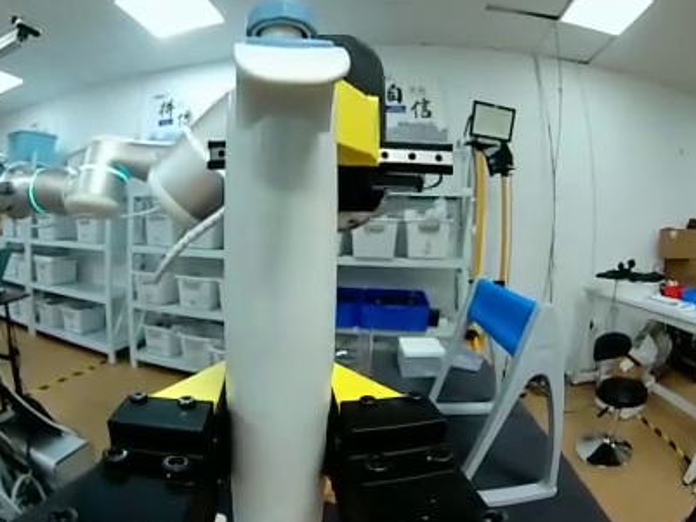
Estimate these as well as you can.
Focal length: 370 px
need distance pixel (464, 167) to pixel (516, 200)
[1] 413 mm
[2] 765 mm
2
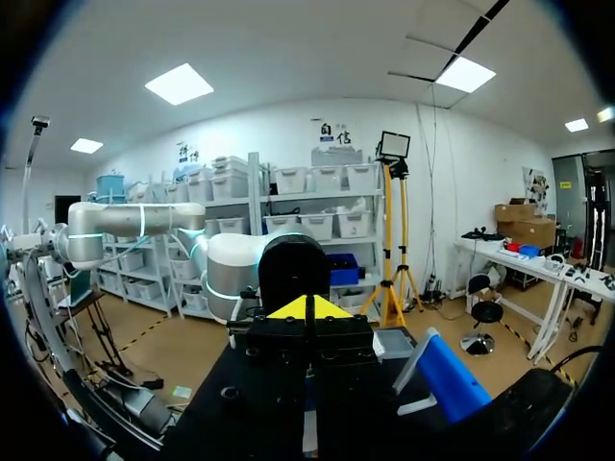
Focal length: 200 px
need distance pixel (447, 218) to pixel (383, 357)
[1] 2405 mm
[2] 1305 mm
1
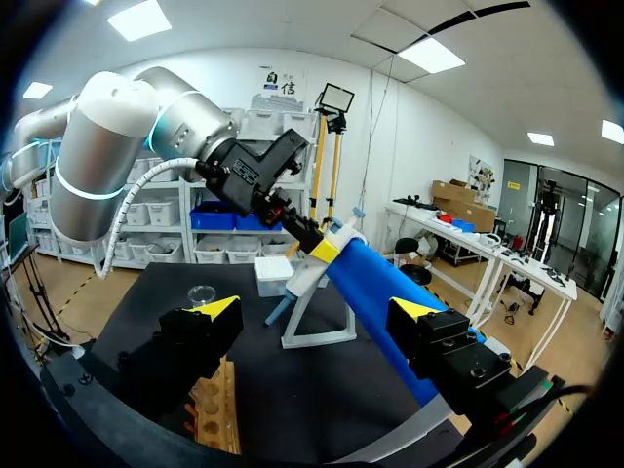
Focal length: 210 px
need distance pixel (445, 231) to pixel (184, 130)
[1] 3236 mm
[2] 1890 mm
2
